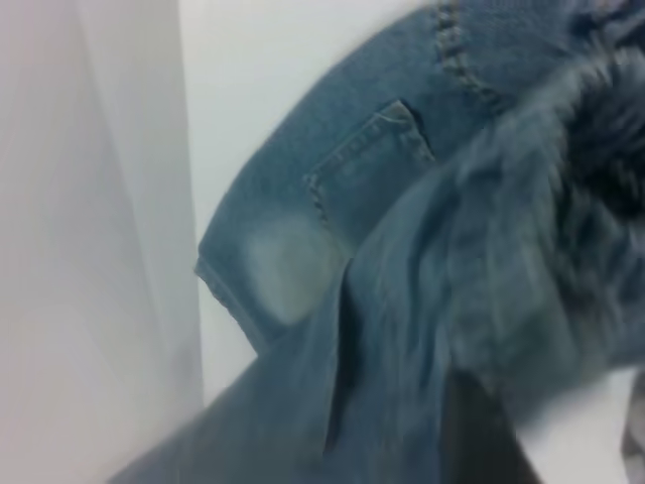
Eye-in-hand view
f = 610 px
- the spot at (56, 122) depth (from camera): 0.454 meters
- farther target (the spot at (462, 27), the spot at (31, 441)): the spot at (31, 441)
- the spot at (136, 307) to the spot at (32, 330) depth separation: 0.094 meters
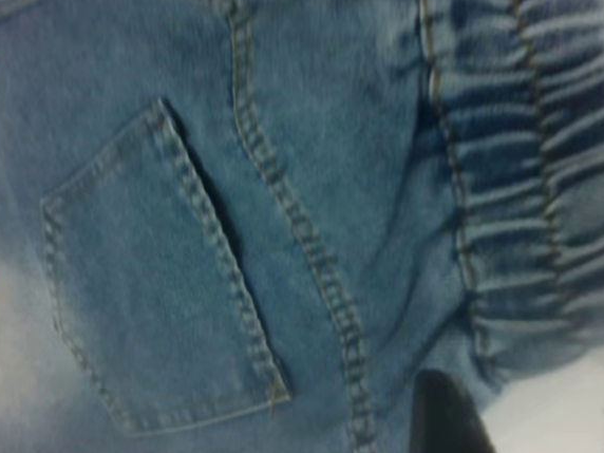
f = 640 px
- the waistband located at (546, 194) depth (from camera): 0.152 meters
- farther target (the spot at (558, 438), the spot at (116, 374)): the spot at (116, 374)
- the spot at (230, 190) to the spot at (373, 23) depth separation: 0.051 meters
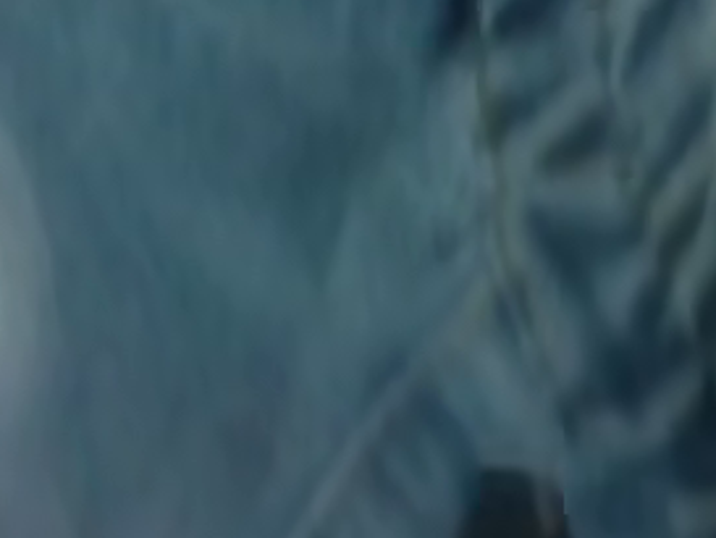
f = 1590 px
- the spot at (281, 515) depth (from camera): 0.250 meters
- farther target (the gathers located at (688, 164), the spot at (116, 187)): the spot at (116, 187)
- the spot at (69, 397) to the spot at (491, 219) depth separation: 0.172 meters
